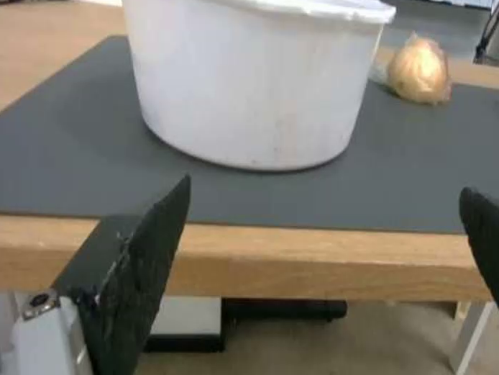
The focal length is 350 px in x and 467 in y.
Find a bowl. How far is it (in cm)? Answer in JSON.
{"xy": [246, 75], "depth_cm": 23.5}
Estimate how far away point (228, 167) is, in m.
0.277
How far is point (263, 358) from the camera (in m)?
1.122
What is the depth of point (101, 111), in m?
0.316
